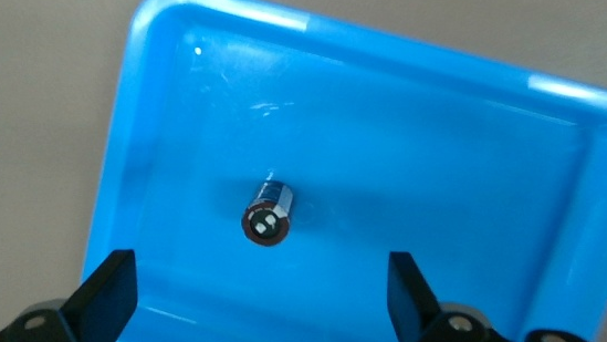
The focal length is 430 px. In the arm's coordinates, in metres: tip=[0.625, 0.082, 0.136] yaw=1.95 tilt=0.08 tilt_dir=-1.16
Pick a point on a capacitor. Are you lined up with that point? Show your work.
Capacitor: at (267, 215)
Spot straight below the gripper: (290, 187)
Error right in the image ≈ -0.012 m
Error up in the image ≈ -0.009 m
Image right, in the arm's axes = (cos(yaw), sin(yaw)) = (cos(1.95), sin(1.95)) = (-0.370, 0.929)
Image up, in the arm's axes = (-sin(yaw), cos(yaw)) = (-0.929, -0.370)
Move = error right × image right + error up × image up = -0.012 × (-0.370, 0.929) + (-0.009) × (-0.929, -0.370) = (0.013, -0.008) m
Goal = tip + move = (0.625, 0.082) + (0.013, -0.008) = (0.638, 0.074) m
Length of the move = √(0.013² + (-0.008)²) = 0.015 m
Lined up (within 0.02 m)? 0.015 < 0.02, so yes
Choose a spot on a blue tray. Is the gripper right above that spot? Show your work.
Blue tray: at (495, 171)
Spot straight below the gripper: (290, 187)
Error right in the image ≈ 0.139 m
Error up in the image ≈ 0.009 m
Image right, in the arm's axes = (cos(yaw), sin(yaw)) = (cos(1.95), sin(1.95)) = (-0.370, 0.929)
Image up, in the arm's axes = (-sin(yaw), cos(yaw)) = (-0.929, -0.370)
Move = error right × image right + error up × image up = 0.139 × (-0.370, 0.929) + 0.009 × (-0.929, -0.370) = (-0.060, 0.126) m
Goal = tip + move = (0.625, 0.082) + (-0.060, 0.126) = (0.565, 0.208) m
Length of the move = √((-0.060)² + 0.126²) = 0.140 m
Lined up (within 0.02 m)? 0.140 ≥ 0.02, so no
